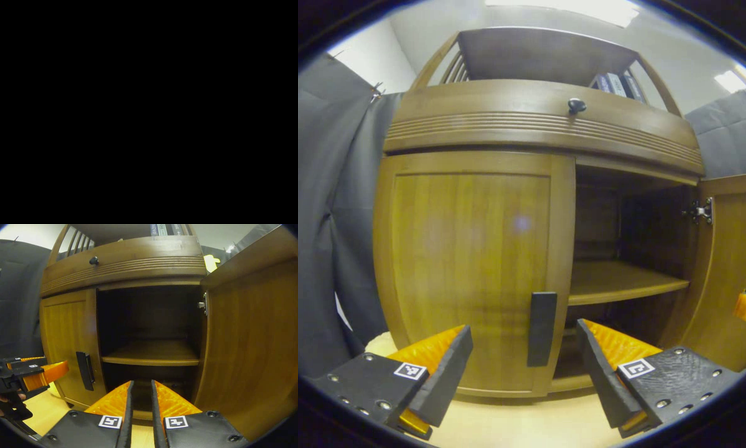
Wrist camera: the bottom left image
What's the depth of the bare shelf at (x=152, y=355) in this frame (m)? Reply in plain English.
In this image, the depth of the bare shelf at (x=152, y=355) is roughly 0.369 meters.
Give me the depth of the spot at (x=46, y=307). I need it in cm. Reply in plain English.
Along the camera's viewing axis, the spot at (x=46, y=307) is 31.3 centimeters out.
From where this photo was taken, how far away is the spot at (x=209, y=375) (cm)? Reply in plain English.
The estimated depth of the spot at (x=209, y=375) from the camera is 24.1 centimeters.
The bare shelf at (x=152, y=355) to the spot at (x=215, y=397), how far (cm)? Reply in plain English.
Measured point to point, the bare shelf at (x=152, y=355) and the spot at (x=215, y=397) are 22.3 centimeters apart.
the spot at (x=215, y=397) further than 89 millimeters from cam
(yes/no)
Yes.
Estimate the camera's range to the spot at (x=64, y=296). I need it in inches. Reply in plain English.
From the lens, the spot at (x=64, y=296) is about 11.8 inches away.
